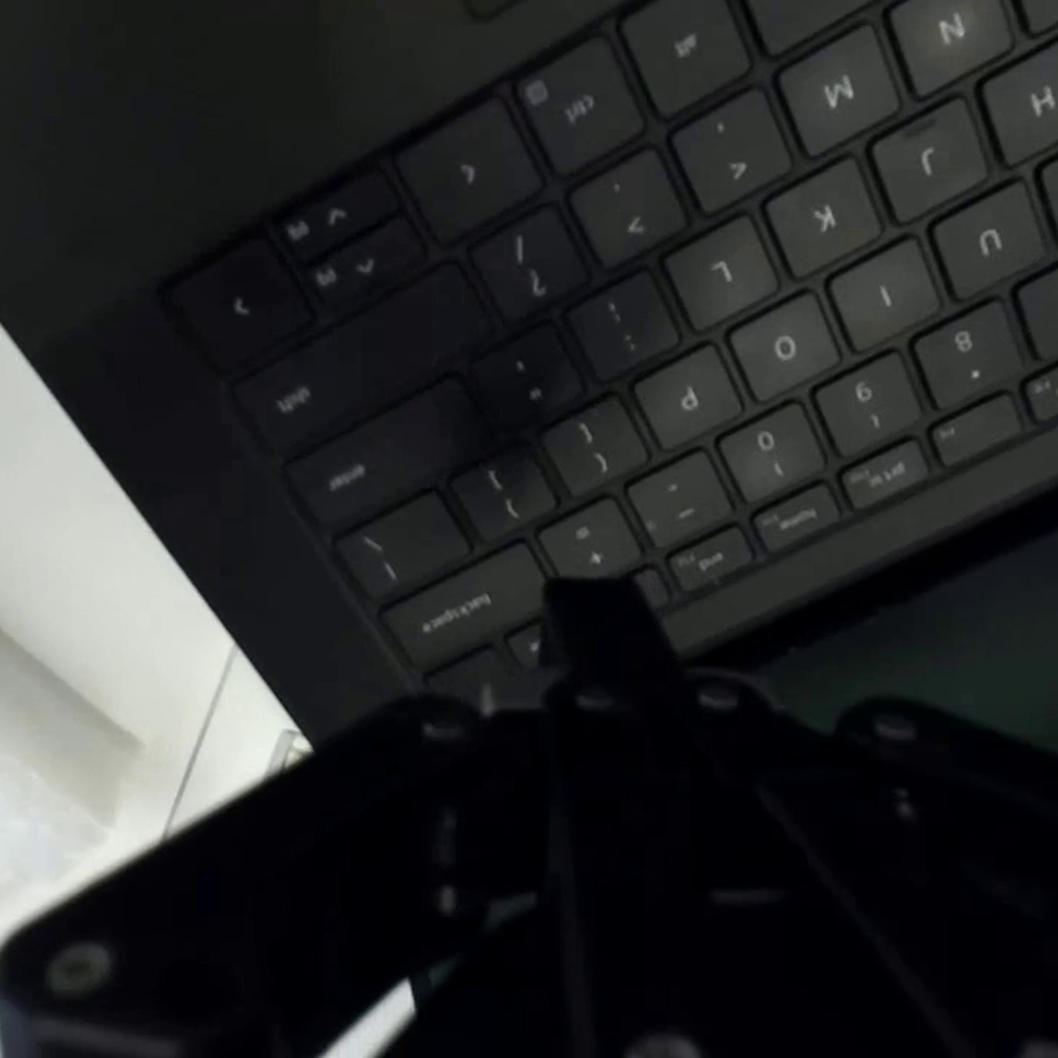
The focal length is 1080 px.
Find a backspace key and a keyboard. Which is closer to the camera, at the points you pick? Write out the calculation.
Backspace key: at (463, 604), depth ≈ 21.1 cm
Keyboard: at (782, 266), depth ≈ 18.5 cm
Comparison: 18.5 < 21.1
Answer: keyboard
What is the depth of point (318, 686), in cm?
21.7
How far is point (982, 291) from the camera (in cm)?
18.8
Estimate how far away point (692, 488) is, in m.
0.203
